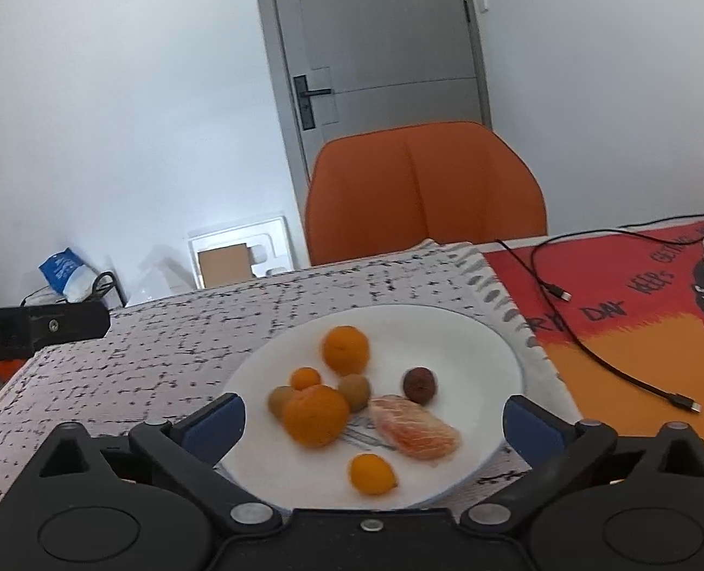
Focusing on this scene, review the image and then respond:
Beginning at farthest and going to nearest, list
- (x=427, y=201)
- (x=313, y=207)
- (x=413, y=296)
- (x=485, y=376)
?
(x=427, y=201) → (x=313, y=207) → (x=413, y=296) → (x=485, y=376)

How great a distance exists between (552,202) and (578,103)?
0.384 m

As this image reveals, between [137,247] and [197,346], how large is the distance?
165.1 cm

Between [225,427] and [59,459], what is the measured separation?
0.176 feet

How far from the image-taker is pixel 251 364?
30.5 cm

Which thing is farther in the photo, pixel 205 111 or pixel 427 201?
pixel 205 111

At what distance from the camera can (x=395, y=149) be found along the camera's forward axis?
79.1 cm

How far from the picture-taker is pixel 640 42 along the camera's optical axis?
0.570 meters

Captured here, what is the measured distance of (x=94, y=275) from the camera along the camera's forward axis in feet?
5.767

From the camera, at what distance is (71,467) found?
6.9 centimetres

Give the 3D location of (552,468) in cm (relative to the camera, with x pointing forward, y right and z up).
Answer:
(6.5, 3.8, -3.5)

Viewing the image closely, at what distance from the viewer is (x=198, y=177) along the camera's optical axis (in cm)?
167.0

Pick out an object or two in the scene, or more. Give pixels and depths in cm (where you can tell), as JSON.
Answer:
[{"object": "black cable", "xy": [650, 387]}, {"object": "white plate", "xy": [474, 344], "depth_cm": 28.3}, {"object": "dark round fruit", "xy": [420, 384], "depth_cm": 26.5}]

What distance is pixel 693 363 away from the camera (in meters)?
0.242

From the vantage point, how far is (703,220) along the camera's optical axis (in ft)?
1.599

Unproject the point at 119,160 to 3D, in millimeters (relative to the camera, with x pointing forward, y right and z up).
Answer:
(1610, -1091, 590)

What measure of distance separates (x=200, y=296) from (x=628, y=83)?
96.2 centimetres

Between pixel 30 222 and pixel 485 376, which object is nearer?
pixel 485 376
